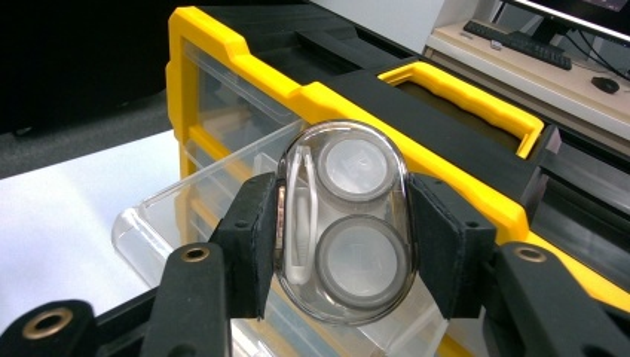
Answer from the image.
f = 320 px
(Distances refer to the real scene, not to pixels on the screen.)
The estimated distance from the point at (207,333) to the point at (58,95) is one hundred fifty-nine centimetres.
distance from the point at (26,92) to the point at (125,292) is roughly one hundred twenty-two centimetres
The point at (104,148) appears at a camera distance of one hundred thirty-seven centimetres.
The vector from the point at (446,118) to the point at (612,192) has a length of ten centimetres.
